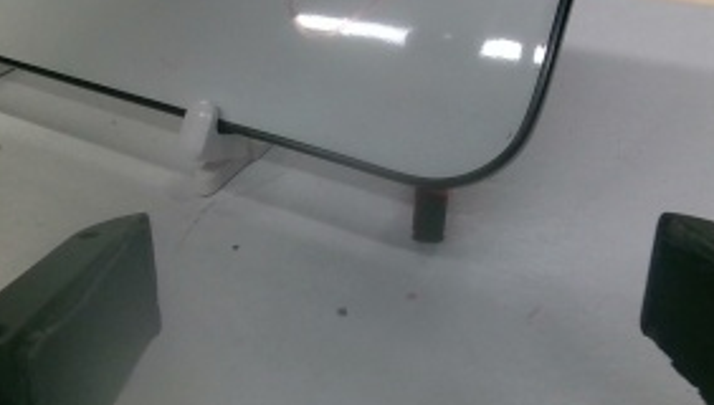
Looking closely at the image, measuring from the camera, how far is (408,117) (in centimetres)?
17.3

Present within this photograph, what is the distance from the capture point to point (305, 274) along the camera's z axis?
17.9 cm

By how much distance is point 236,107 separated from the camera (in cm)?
19.6

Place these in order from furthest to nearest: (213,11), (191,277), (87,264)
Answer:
1. (213,11)
2. (191,277)
3. (87,264)

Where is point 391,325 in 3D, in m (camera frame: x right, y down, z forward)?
(0.010, 0.037, 0.164)

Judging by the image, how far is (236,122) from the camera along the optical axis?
0.196 metres

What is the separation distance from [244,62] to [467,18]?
7.9 cm

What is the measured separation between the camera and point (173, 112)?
8.19 inches

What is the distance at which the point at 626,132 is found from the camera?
9.07 inches

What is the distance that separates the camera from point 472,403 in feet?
0.479

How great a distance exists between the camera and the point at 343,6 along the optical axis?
182 millimetres

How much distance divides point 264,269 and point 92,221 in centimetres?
7.1

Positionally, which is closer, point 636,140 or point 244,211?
point 244,211

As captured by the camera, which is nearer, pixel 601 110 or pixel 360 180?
pixel 360 180

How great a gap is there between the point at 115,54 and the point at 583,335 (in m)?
0.198

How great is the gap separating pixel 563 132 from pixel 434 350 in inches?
4.78

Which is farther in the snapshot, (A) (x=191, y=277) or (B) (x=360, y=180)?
(B) (x=360, y=180)

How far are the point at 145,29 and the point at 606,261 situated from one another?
188 millimetres

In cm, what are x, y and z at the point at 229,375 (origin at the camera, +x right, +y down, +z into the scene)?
(-3.6, 4.9, 15.4)

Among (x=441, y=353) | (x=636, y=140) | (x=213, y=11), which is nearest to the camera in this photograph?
(x=441, y=353)

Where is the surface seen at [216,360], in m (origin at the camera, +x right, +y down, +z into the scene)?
(-0.040, 0.045, 0.157)

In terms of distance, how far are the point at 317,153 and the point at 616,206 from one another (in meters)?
0.109

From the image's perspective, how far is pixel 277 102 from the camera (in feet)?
0.625
